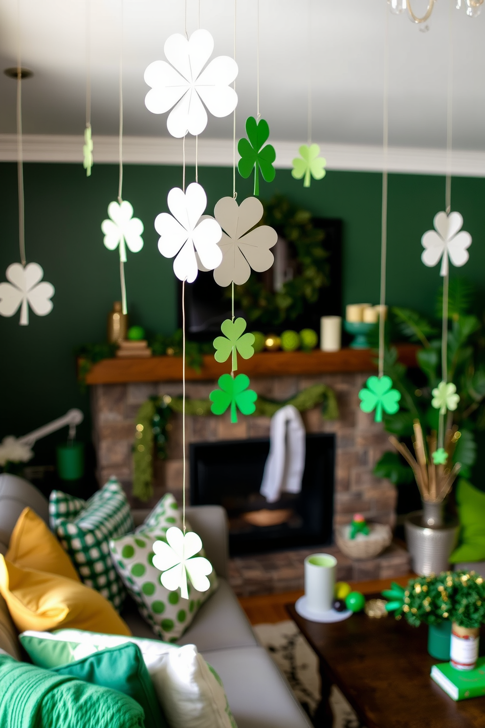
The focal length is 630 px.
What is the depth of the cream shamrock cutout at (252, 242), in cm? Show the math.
Edge pixels: (245, 198), (245, 282)
Actual size ≈ 10.6 cm
Size in the image = 282 - 198 = 84 px
Distance from the camera = focal length * actual size / size in the image = 630 * 10.6 / 84 = 79.5 cm
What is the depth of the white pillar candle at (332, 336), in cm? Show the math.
Edge pixels: (331, 315), (330, 351)
Actual size ≈ 20.6 cm
Size in the image = sqrt((331 - 330)^2 + (351 - 315)^2) = 36 px
Distance from the camera = focal length * actual size / size in the image = 630 * 20.6 / 36 = 360.5 cm
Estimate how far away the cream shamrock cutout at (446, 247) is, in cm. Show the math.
Edge pixels: (444, 211), (444, 276)
Actual size ≈ 17.0 cm
Size in the image = 276 - 211 = 65 px
Distance from the camera = focal length * actual size / size in the image = 630 * 17.0 / 65 = 164.8 cm
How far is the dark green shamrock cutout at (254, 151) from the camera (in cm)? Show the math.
Edge pixels: (254, 117), (256, 196)
Actual size ≈ 10.9 cm
Size in the image = sqrt((256 - 254)^2 + (196 - 117)^2) = 79 px
Distance from the camera = focal length * actual size / size in the image = 630 * 10.9 / 79 = 86.9 cm
